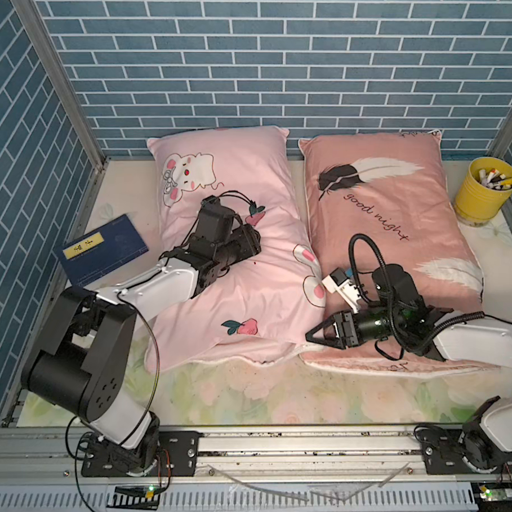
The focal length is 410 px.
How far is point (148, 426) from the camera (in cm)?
65.1
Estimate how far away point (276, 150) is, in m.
1.12
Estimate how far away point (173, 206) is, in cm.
97.7
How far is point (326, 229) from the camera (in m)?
0.99
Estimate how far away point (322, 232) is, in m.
0.99
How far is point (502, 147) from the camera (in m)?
1.21
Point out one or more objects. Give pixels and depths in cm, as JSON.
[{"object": "aluminium base rail", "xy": [418, 472], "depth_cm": 74.5}, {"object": "yellow pen holder cup", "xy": [486, 186], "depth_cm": 99.4}]
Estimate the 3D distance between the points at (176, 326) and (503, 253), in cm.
80.8
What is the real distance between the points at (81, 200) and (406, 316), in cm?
94.3
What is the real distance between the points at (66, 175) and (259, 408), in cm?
76.8
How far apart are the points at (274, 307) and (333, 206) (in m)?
0.32
